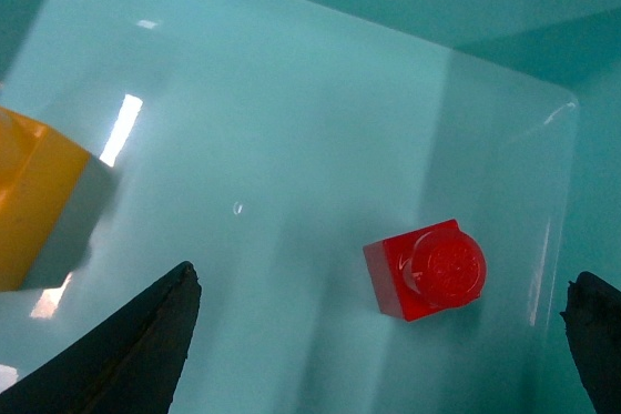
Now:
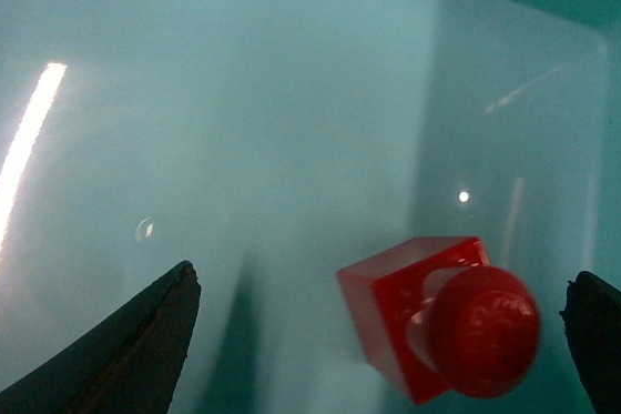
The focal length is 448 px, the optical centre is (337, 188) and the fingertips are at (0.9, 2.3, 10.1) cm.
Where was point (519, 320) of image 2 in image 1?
[468, 258]
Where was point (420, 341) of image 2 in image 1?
[410, 276]
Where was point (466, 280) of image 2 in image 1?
[438, 236]
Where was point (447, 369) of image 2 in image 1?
[422, 287]
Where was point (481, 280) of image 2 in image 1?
[447, 236]
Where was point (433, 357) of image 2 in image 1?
[415, 283]
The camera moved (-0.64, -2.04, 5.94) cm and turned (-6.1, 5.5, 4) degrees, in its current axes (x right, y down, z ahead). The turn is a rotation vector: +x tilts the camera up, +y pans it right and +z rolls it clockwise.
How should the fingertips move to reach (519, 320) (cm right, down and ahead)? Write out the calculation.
Same point in image 1: (468, 258)
Lens distortion: small
Without the rotation = (468, 258) rotated by (6.1, -5.5, -4) degrees = (424, 201)
Disparity in y = 201 − 320 = -119 px
Pixels from centre = 201 − 188 = 13 px
Depth = (focal length × move down − pixels from centre × move ahead) / disparity = (448 × (-2.04) − 13 × 5.94) / (-119) = (-913.92 − 77.22) / (-119) = -991.14 / (-119) = 8.3 cm
Right of the camera = (x − centre x) × depth / focal length = (519 − 337) × 8.3 / 448 = 3.4 cm
Down from the camera = (y − centre y) × depth / focal length = (320 − 188) × 8.3 / 448 = 2.4 cm
Offset = (right, down, depth) − fingertips = (3.4, 2.4, 8.3) − (0.9, 2.3, 10.1) = (2.5, 0.1, -1.8) cm
Would the fingertips close on that exact spot? maybe
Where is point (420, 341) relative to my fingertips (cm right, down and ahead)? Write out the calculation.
Same point in image 1: (410, 276)
Lens distortion: small
Without the rotation = (410, 276) rotated by (6.1, -5.5, -4) degrees = (370, 223)
Disparity in y = 223 − 341 = -118 px
Pixels from centre = 223 − 188 = 35 px
Depth = (focal length × move down − pixels from centre × move ahead) / disparity = (448 × (-2.04) − 35 × 5.94) / (-118) = (-913.92 − 207.9) / (-118) = -1121.82 / (-118) = 9.5 cm
Right of the camera = (x − centre x) × depth / focal length = (420 − 337) × 9.5 / 448 = 1.8 cm
Down from the camera = (y − centre y) × depth / focal length = (341 − 188) × 9.5 / 448 = 3.2 cm
Offset = (right, down, depth) − fingertips = (1.8, 3.2, 9.5) − (0.9, 2.3, 10.1) = (0.9, 0.9, -0.6) cm
Would the fingertips close on that exact spot? yes
